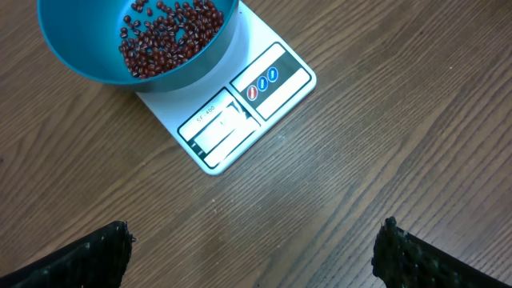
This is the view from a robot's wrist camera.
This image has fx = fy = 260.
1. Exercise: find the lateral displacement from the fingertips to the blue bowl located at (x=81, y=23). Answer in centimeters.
Should be 16.2 centimeters left.
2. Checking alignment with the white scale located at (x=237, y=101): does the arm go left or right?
I'm going with left.
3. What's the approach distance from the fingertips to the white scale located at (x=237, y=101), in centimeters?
Approximately 18.8 centimeters.
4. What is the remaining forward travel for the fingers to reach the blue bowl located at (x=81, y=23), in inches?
7.5 inches.
